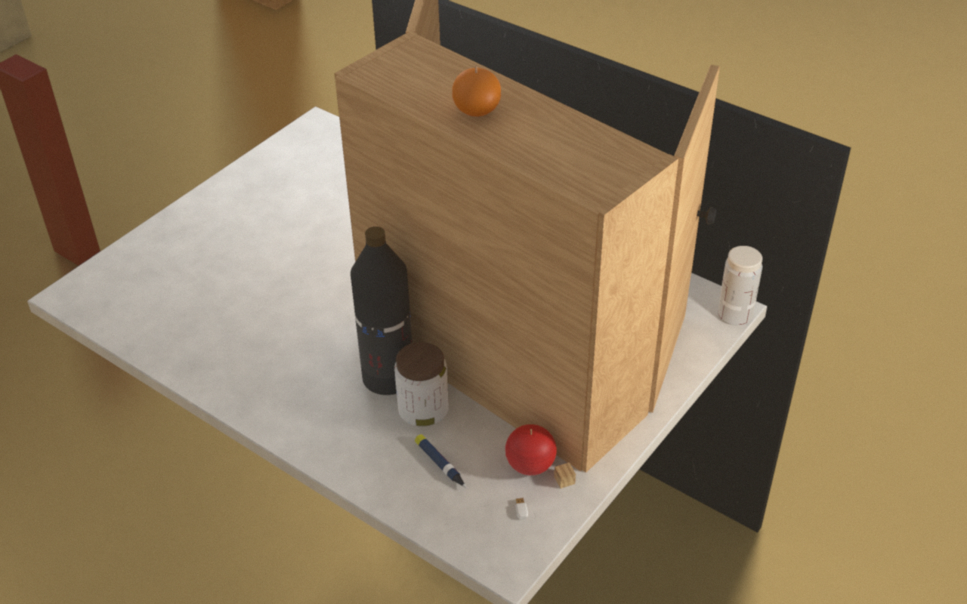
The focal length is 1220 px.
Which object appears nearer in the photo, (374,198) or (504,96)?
(504,96)

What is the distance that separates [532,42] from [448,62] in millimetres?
673

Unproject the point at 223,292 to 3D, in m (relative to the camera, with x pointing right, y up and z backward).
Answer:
(-0.469, 0.017, -2.196)

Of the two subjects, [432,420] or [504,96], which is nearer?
[504,96]

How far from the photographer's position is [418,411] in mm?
1925

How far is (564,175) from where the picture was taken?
1598 millimetres

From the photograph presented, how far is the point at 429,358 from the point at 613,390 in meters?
0.29

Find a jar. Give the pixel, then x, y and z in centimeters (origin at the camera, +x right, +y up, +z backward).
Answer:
(421, 383), at (-9.5, -12.7, -188.5)

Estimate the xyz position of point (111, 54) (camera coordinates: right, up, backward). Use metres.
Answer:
(-1.372, 0.912, -4.492)

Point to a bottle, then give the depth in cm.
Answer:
(380, 311), 187.8 cm

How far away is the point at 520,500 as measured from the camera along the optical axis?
1836 mm

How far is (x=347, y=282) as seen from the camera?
221.2cm

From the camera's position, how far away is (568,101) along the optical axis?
2.47 metres

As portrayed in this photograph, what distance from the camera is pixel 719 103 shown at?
7.385ft

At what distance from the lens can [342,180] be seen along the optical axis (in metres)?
2.44

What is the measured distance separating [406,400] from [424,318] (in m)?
0.14

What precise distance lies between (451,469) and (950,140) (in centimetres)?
280.4

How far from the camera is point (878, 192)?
383.7cm
